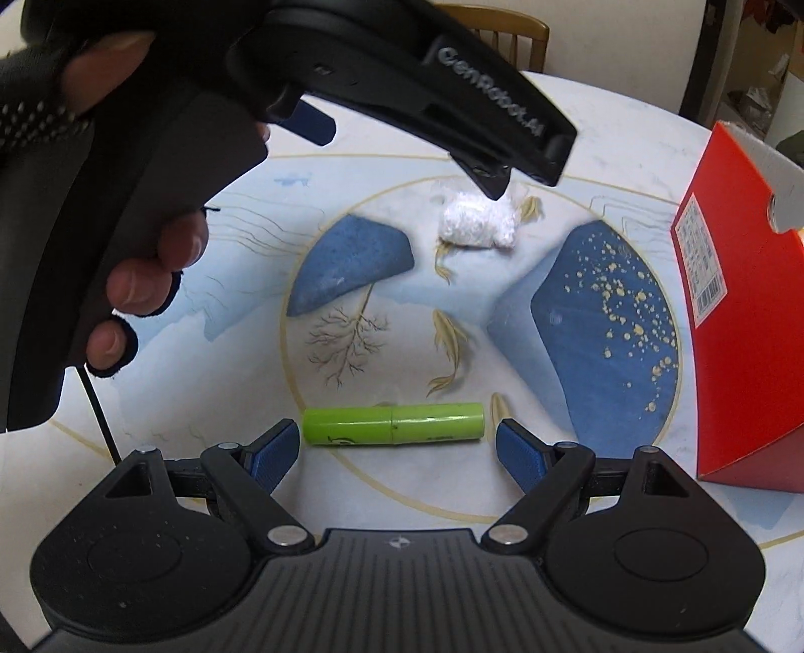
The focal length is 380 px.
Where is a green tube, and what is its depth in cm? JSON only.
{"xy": [393, 425], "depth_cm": 16.0}
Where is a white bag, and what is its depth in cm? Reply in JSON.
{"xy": [478, 223], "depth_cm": 22.4}
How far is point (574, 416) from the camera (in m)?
0.17
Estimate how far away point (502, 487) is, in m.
0.16
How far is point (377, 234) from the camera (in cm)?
24.7
